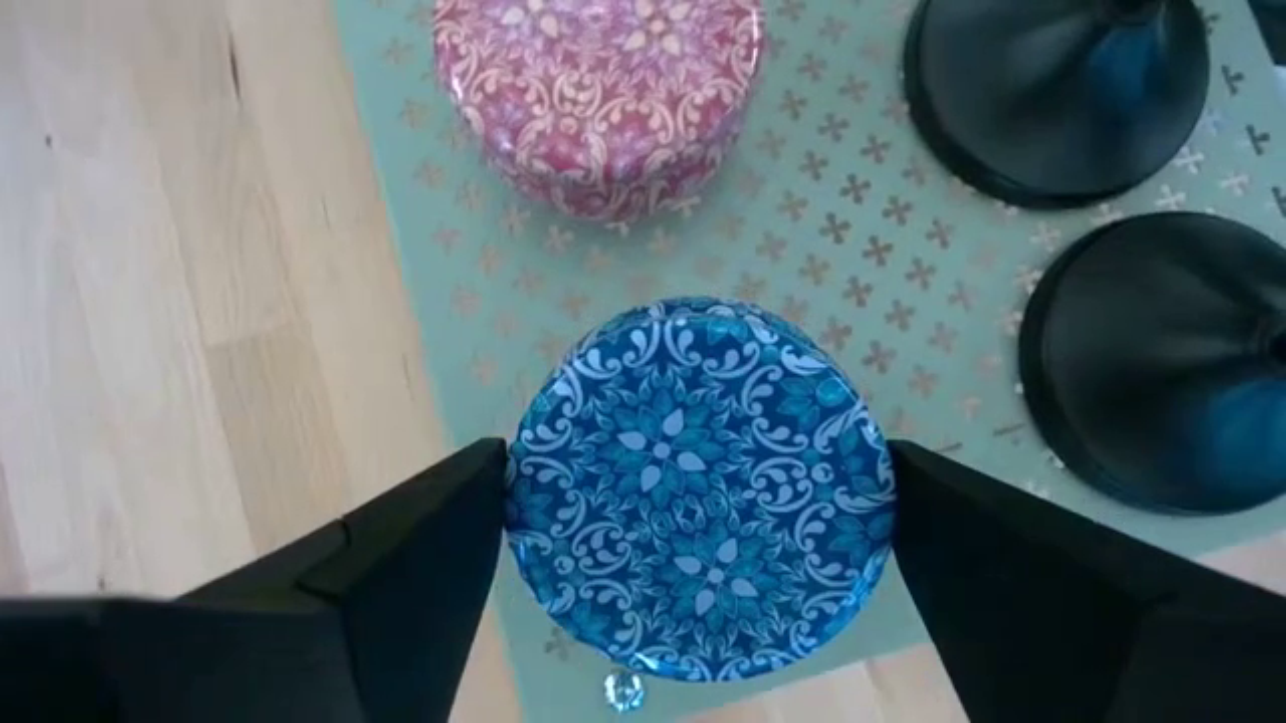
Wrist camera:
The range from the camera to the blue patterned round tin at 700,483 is 10 centimeters.
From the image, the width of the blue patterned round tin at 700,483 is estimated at 6 centimeters.
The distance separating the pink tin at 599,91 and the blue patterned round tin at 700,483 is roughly 7 centimeters.
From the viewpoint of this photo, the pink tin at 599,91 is 11 centimeters away.
